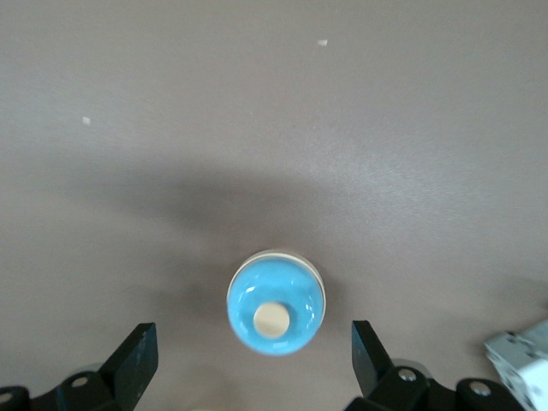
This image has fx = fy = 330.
Question: Give me the range from the camera to the spot at pixel (391, 253). A rough figure will do.
Answer: Approx. 0.21 meters.

Question: What is the true 3D distance from the spot at pixel (392, 266) to the bell at (275, 305)? A rough figure will do.
Answer: Approx. 0.08 meters.

Question: What's the depth to the bell at (275, 305)? A rough figure will do.
Answer: Approx. 0.18 meters.

Question: What distance separates the spot at pixel (282, 181) from the camera? A rough figure will do.
Answer: Approx. 0.22 meters.

Question: Which is farther away in this picture, the spot at pixel (117, 389) or the spot at pixel (100, 69)?
Answer: The spot at pixel (100, 69).

Question: Need depth of the spot at pixel (507, 336) from the camera. A rough figure will do.
Answer: Approx. 0.21 meters.

Question: Quick check: how far is the spot at pixel (507, 336) from the spot at pixel (391, 253)? A rough figure will do.
Answer: Approx. 0.09 meters.

Question: What depth would a depth sensor at the camera report for the spot at pixel (392, 266)? A rough figure will do.
Answer: Approx. 0.21 meters.

